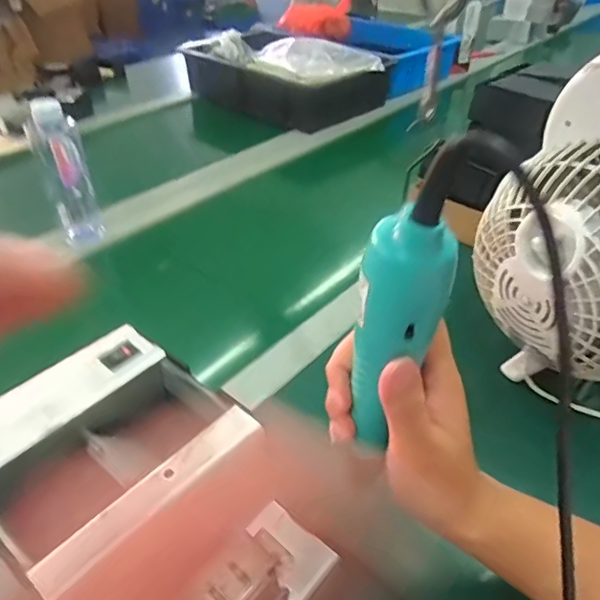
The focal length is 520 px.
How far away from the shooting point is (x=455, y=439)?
0.881 ft

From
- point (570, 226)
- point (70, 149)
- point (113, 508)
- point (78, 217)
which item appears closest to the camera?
point (113, 508)

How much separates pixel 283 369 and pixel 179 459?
0.866 feet

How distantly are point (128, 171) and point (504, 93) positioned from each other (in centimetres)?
62.0

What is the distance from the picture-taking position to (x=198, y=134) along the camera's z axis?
124.7cm

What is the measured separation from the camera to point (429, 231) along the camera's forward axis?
20.3 cm

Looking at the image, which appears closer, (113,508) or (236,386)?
(113,508)

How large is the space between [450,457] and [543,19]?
1.79m

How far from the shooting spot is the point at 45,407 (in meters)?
0.28

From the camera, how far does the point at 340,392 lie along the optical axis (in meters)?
0.29

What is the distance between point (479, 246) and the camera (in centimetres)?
48.1

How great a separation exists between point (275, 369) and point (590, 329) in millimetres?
278

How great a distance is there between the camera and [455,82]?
53.63 inches

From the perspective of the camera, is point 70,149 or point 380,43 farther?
point 380,43

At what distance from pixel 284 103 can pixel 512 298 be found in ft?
2.32

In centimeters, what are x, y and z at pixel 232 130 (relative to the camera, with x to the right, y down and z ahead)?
(-15.2, -38.3, 117.7)

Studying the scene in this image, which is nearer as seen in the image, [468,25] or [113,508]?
[113,508]

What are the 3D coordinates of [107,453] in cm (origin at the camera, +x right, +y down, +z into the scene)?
(-10.3, 8.1, 27.7)

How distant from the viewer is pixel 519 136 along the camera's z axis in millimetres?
602

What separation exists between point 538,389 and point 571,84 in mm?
267

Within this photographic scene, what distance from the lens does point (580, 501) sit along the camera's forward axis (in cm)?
47.4

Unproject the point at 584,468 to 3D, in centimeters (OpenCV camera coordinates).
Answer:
(25.6, 15.2, 47.0)

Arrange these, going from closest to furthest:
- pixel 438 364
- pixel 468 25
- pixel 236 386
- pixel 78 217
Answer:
pixel 438 364, pixel 236 386, pixel 78 217, pixel 468 25
